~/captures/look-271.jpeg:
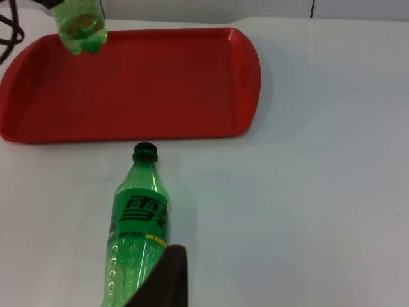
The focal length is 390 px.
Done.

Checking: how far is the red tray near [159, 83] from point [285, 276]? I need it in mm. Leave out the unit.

359

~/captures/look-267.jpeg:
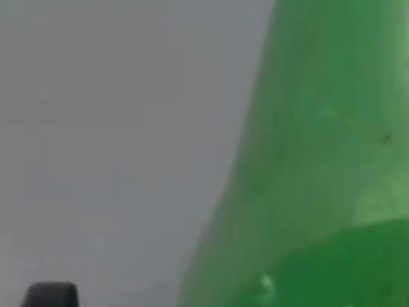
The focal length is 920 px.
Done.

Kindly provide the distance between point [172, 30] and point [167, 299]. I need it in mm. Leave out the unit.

112

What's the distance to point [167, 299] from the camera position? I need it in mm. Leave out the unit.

377

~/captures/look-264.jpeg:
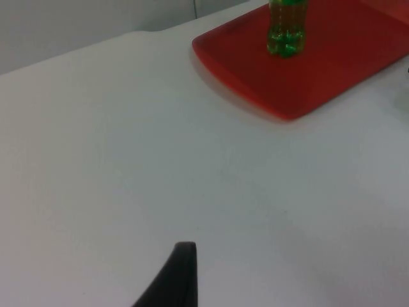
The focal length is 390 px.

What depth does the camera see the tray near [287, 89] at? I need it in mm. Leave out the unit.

599

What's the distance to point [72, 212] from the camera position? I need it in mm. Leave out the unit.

486

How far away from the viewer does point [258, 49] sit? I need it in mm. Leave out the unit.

671

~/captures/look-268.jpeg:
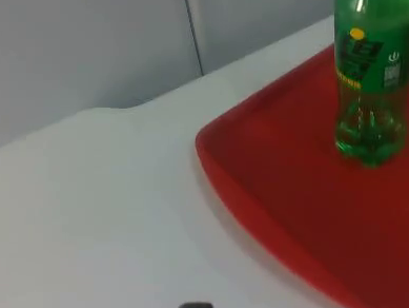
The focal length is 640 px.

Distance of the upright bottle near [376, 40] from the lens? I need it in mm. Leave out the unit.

452

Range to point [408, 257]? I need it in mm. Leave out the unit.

499

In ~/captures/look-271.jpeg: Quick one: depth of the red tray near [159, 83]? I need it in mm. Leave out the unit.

616

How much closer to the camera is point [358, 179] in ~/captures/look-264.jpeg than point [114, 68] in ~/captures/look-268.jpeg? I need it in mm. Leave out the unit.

173

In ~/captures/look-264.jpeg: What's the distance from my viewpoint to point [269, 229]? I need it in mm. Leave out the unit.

448

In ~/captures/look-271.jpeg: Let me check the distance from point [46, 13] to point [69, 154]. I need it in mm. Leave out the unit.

403

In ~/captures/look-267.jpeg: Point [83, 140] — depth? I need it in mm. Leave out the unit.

320

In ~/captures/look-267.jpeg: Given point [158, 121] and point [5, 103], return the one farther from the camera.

point [158, 121]

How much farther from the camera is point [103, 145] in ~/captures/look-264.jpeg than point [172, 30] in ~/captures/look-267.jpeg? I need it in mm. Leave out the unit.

224

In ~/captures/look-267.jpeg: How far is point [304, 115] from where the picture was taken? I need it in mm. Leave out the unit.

388

